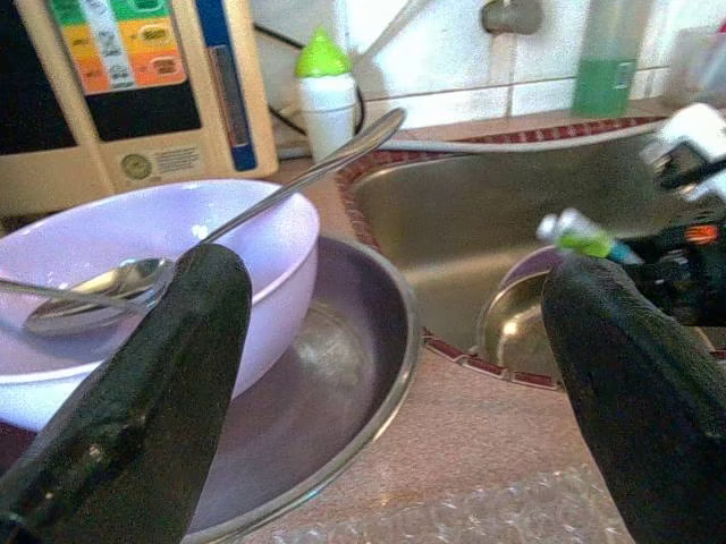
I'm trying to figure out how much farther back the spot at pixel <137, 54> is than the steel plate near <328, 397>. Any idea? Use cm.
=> about 11.3 cm
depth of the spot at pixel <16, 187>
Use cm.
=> about 32.2 cm
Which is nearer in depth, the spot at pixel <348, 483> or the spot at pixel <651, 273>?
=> the spot at pixel <348, 483>
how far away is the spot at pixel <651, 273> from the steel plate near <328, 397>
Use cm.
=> about 20.7 cm
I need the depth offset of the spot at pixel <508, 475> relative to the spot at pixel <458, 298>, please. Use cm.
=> about -31.3 cm
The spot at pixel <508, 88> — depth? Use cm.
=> about 54.1 cm
